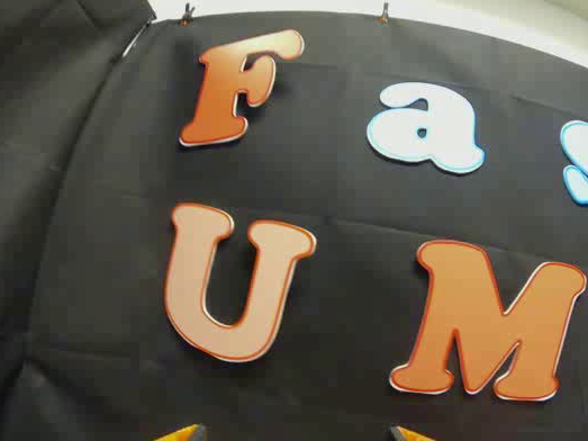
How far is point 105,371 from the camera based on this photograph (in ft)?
1.976

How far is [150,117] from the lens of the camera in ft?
2.264

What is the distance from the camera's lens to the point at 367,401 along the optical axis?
51.1 cm

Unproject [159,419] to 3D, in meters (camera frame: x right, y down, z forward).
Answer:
(-0.275, 0.434, 0.573)

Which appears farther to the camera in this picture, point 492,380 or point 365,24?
point 365,24

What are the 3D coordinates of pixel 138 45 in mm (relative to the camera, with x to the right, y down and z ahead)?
(-378, -512, 741)

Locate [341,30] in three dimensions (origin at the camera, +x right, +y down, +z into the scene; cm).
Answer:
(9.7, -47.5, 68.0)

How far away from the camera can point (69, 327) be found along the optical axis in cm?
62.1

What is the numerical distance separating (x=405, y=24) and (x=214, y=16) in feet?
1.463

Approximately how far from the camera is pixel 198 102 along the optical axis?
0.669m

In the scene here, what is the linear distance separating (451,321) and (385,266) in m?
0.143

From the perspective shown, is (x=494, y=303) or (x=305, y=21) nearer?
(x=494, y=303)

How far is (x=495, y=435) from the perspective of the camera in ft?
1.478

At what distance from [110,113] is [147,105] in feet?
0.311

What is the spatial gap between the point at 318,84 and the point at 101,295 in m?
0.622

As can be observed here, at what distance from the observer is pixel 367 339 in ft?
1.717

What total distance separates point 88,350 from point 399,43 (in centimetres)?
96.9

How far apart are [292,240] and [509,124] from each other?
18.55 inches

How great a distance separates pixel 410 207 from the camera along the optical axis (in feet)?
1.804

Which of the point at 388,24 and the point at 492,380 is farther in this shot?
the point at 388,24

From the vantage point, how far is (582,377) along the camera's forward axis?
1.417 feet
